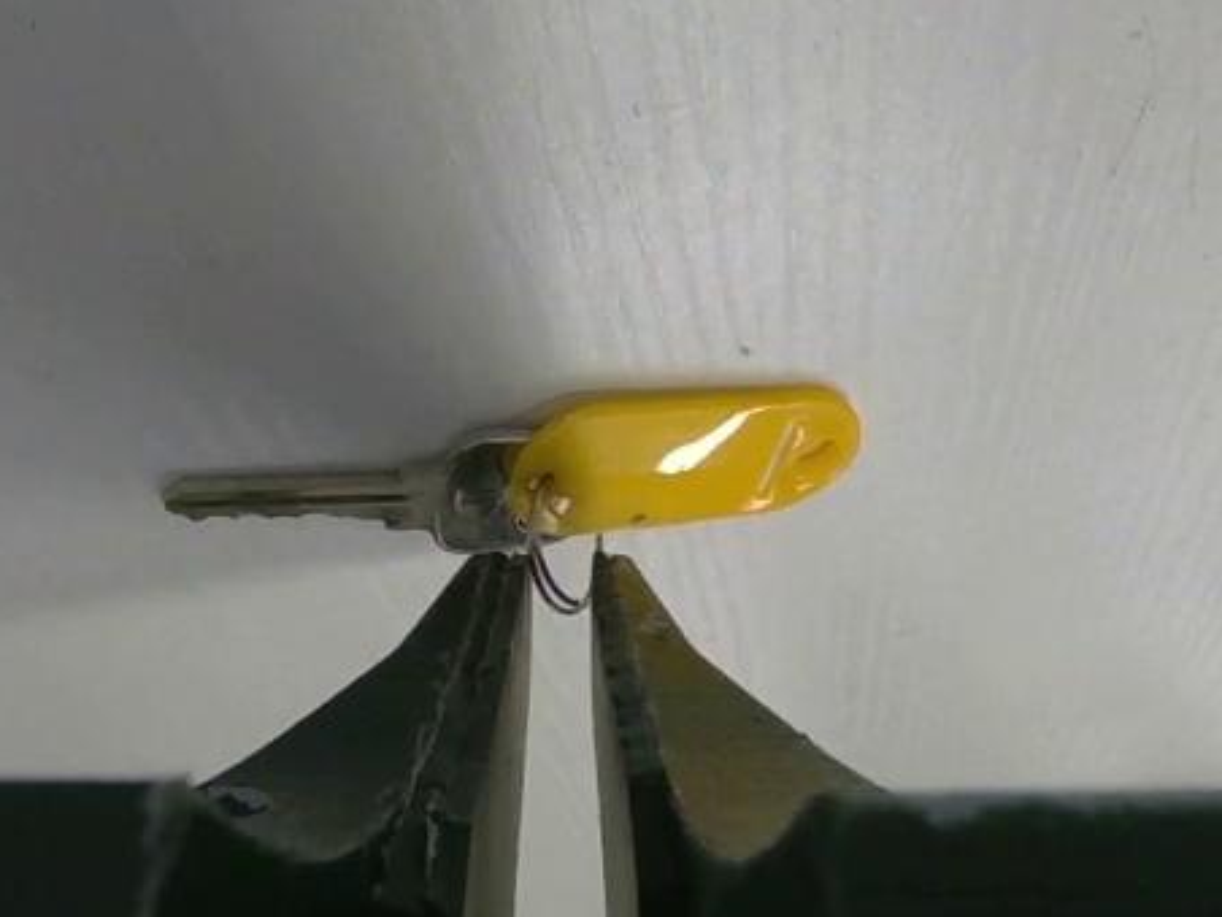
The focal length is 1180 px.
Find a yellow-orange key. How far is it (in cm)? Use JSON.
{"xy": [693, 453], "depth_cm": 15.3}
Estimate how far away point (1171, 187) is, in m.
0.142
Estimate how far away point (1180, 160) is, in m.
0.139
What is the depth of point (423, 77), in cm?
11.0
